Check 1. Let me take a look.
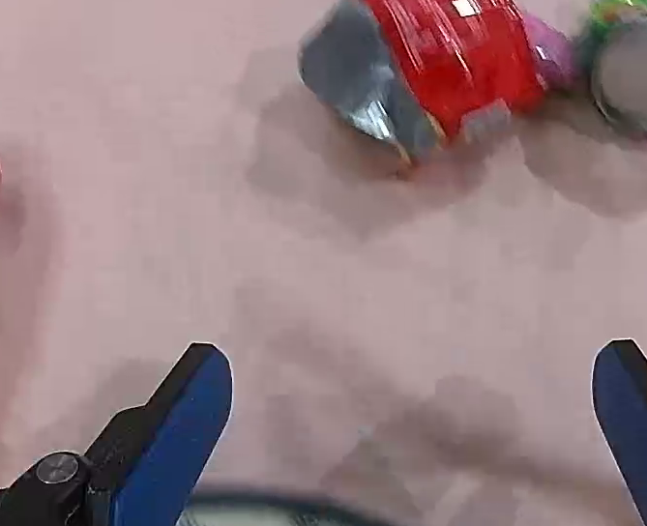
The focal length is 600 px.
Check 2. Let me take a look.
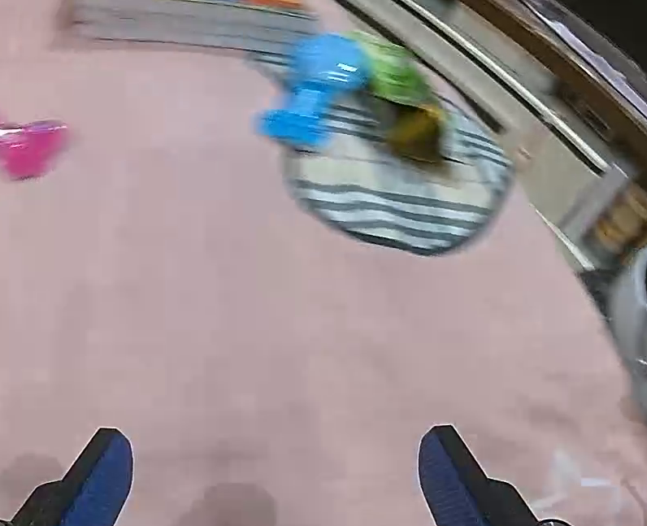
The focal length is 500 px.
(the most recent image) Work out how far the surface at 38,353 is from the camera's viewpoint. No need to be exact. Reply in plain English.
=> Measured from the camera, the surface at 38,353 is 0.14m away.
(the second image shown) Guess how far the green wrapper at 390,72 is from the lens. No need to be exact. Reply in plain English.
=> From where the picture was taken, the green wrapper at 390,72 is about 0.31m away.
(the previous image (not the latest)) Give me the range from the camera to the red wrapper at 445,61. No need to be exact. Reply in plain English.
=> As far as I can tell, the red wrapper at 445,61 is 0.15m from the camera.
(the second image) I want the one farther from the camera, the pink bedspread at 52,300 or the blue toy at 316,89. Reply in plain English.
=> Of the pink bedspread at 52,300 and the blue toy at 316,89, the more remote from the camera is the blue toy.
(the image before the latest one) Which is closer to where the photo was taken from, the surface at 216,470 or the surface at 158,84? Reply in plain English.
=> Between the surface at 216,470 and the surface at 158,84, the one closer to the camera is the surface at 216,470.
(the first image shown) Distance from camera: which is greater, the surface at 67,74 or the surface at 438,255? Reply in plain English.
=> Between the surface at 67,74 and the surface at 438,255, the one lying at greater depth is the surface at 67,74.
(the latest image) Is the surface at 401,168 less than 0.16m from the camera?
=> no
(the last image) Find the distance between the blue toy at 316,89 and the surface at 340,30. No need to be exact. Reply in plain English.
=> The straight-line distance between the blue toy at 316,89 and the surface at 340,30 is 0.15m.
